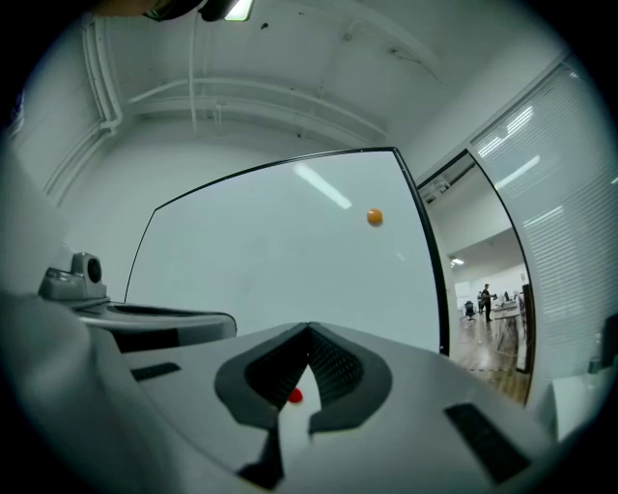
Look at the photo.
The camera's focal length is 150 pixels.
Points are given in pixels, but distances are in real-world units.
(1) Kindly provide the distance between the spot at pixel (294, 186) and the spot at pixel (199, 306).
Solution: 373 mm
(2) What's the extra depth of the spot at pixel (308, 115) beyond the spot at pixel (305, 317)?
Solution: 1202 mm
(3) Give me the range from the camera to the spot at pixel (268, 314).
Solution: 249 mm
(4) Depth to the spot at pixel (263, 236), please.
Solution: 311 mm
